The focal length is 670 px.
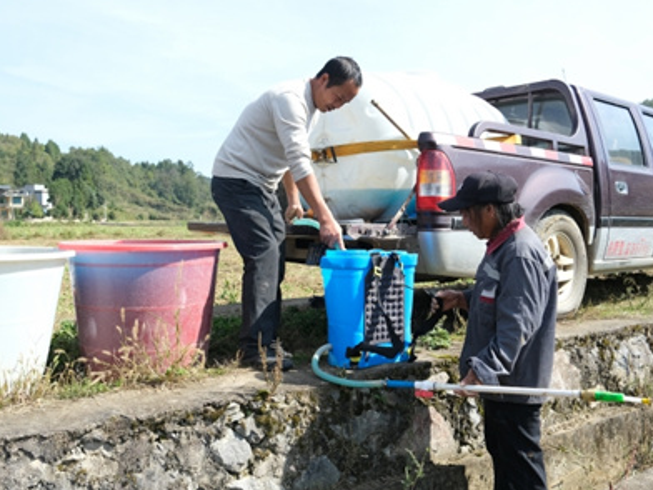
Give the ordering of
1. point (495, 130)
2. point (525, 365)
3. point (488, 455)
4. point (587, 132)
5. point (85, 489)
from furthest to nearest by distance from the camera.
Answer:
point (587, 132) > point (495, 130) > point (488, 455) > point (525, 365) > point (85, 489)

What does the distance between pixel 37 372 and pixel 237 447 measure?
0.96 m

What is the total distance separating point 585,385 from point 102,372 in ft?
10.5

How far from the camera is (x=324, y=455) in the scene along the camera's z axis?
3.32 m

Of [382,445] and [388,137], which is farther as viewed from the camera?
[388,137]

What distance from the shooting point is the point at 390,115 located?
14.8 ft

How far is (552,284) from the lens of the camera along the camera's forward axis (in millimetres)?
3211

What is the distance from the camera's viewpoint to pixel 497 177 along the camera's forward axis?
314cm

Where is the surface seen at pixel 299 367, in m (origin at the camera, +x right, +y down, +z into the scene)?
(-0.15, 0.67, 3.67)

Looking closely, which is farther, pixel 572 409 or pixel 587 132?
pixel 587 132

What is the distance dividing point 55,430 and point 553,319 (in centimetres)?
227

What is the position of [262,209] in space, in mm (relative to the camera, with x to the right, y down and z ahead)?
(-348, -194, 3618)

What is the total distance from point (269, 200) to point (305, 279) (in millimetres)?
6393

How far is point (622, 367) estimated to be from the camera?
4.97 meters

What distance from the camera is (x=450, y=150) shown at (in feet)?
13.7

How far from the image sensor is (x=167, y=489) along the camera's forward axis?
9.20 ft

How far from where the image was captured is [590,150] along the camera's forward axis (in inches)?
219

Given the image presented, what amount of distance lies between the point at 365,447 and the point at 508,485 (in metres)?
0.74

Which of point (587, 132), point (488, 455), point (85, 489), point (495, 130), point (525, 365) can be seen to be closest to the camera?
point (85, 489)

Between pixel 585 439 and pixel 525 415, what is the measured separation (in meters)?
1.43

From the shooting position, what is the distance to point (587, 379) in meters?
4.67

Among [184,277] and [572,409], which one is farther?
[572,409]

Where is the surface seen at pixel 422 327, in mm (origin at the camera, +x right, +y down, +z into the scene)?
(503, 435, 3562)
